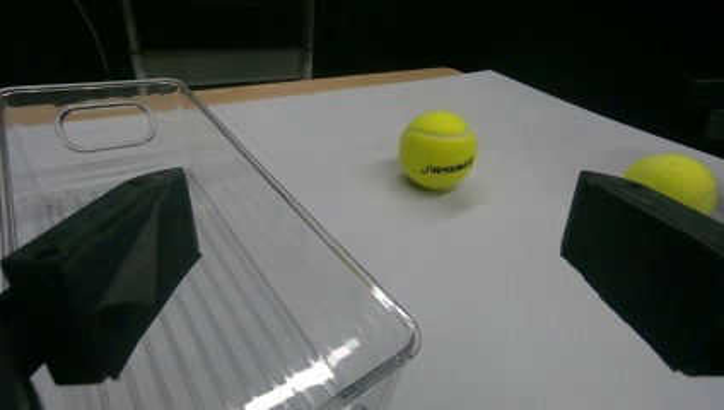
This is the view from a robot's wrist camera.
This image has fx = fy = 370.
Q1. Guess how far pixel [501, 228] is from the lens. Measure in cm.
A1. 29.4 centimetres.

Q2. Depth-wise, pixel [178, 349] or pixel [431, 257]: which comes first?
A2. Pixel [178, 349].

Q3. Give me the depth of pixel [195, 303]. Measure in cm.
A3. 19.6 centimetres.

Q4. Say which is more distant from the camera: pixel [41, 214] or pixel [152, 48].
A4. Pixel [152, 48].

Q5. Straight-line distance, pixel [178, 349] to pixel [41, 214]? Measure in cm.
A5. 14.9 centimetres.

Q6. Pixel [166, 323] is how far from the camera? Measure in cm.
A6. 18.4 centimetres.

